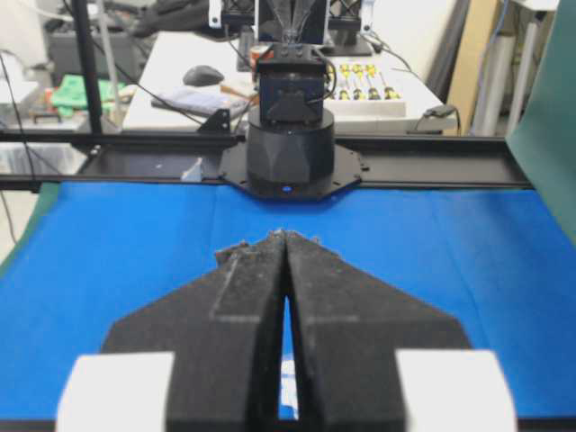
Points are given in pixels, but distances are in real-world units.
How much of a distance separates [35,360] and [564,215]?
28.85 inches

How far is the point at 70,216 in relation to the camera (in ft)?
2.474

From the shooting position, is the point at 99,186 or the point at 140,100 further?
the point at 140,100

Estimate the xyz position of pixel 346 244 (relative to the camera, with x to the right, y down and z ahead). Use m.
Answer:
(0.072, 0.023, 0.685)

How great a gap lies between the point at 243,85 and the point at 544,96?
26.22 inches

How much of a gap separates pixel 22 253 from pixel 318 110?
0.400m

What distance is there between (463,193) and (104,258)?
1.548ft

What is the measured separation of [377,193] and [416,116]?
404 mm

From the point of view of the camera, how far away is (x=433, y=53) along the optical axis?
8.546 ft

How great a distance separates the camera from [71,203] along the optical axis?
78.2cm

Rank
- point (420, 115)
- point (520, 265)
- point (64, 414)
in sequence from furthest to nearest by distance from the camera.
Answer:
point (420, 115) → point (520, 265) → point (64, 414)

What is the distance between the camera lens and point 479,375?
80mm

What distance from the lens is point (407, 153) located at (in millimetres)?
928

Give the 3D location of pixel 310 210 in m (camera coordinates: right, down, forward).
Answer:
(0.034, -0.018, 0.757)

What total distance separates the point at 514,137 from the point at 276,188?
0.356 metres

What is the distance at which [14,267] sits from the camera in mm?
658

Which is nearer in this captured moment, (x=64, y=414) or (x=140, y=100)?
(x=64, y=414)

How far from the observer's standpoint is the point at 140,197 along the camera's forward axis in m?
0.795

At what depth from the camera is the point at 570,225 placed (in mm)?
697

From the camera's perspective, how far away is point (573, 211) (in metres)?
0.692

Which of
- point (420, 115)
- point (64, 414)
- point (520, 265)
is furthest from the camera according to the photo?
point (420, 115)

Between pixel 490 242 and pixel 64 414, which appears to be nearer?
pixel 64 414

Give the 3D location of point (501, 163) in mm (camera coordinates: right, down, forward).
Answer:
(332, -93, 892)
